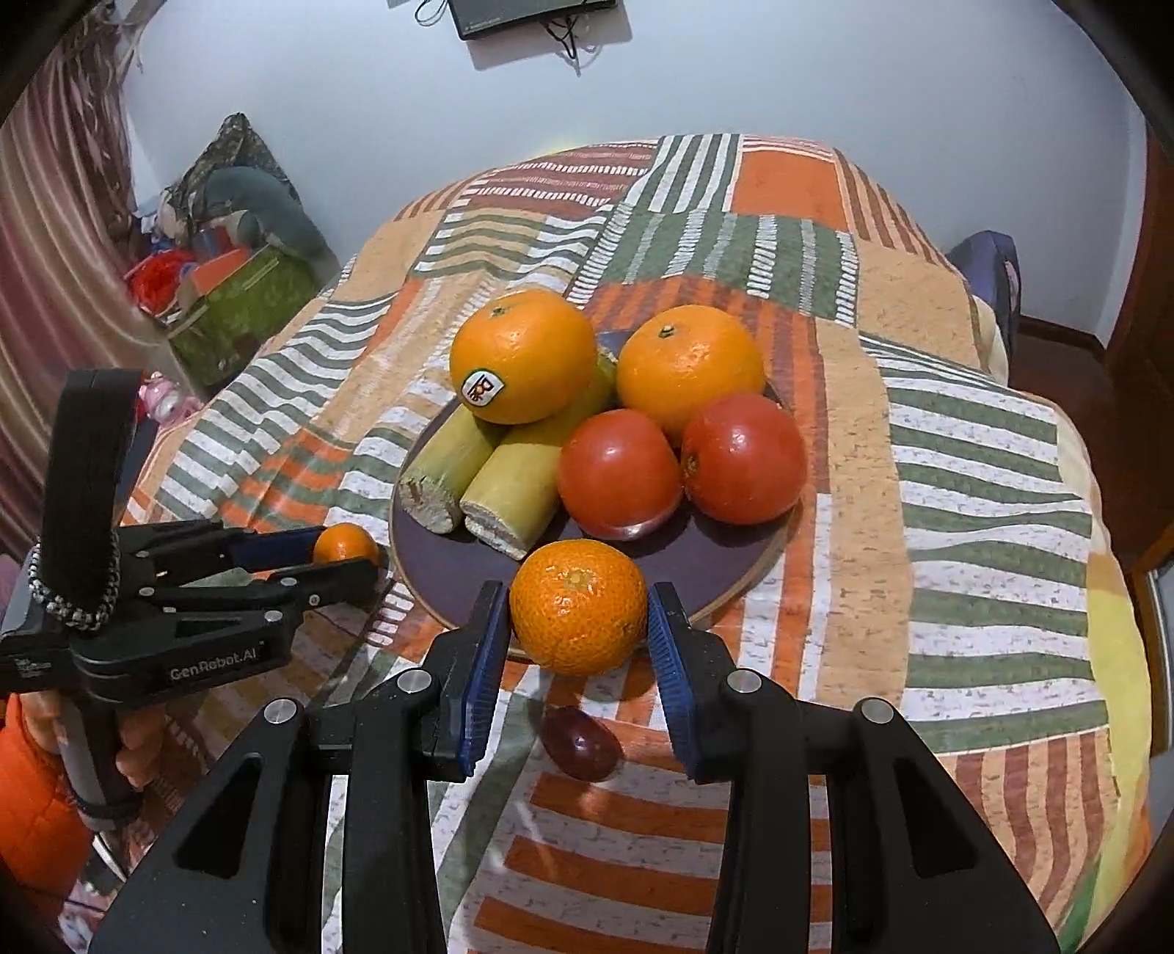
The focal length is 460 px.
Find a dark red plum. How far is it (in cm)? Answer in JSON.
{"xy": [579, 742], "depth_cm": 12.3}
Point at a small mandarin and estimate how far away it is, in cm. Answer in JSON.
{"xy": [579, 616], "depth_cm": 10.3}
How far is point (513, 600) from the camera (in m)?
0.115
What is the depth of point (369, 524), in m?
0.225
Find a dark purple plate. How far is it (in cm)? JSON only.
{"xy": [734, 579], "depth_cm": 14.7}
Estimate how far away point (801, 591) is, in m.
0.144
